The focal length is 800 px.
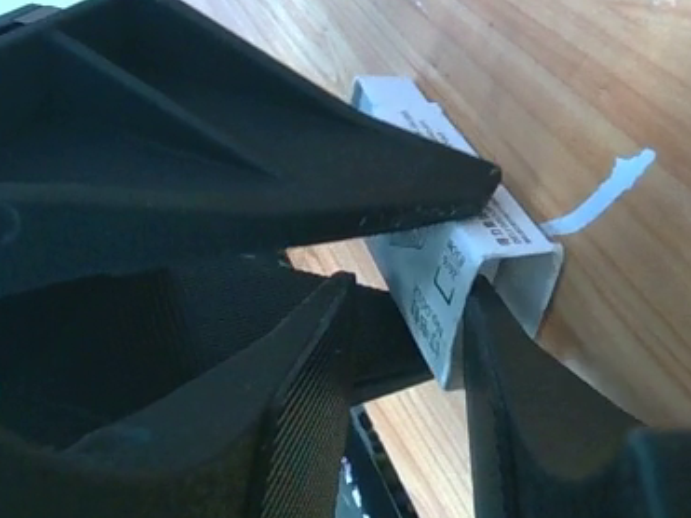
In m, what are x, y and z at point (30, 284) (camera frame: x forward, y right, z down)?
(0.117, -0.043, 0.003)

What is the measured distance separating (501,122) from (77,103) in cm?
7.6

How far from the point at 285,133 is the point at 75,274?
4.4 cm

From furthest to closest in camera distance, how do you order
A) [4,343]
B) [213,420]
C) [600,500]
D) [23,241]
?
1. [4,343]
2. [23,241]
3. [213,420]
4. [600,500]

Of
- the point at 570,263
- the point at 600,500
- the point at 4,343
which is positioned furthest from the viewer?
the point at 4,343

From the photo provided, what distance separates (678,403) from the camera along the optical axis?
113 millimetres

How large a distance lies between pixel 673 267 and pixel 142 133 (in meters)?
0.088

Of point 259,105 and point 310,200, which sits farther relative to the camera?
point 259,105

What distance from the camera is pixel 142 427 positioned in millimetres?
81

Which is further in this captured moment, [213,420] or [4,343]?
[4,343]

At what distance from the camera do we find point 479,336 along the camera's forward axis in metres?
0.111

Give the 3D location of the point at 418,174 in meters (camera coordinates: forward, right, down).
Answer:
(0.135, 0.013, -0.015)

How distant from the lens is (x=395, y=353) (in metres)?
0.163

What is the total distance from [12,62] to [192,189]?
36 mm

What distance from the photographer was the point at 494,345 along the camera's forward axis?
0.105 meters

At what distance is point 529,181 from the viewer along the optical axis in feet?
0.469

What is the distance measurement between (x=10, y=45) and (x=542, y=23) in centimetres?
8.8

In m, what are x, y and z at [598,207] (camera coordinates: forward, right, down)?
(0.125, 0.041, -0.008)

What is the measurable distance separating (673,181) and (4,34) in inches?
4.61

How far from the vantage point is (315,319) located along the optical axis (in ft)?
0.387

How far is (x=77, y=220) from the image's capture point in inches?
4.55

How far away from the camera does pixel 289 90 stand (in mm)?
149

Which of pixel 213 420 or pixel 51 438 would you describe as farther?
pixel 51 438
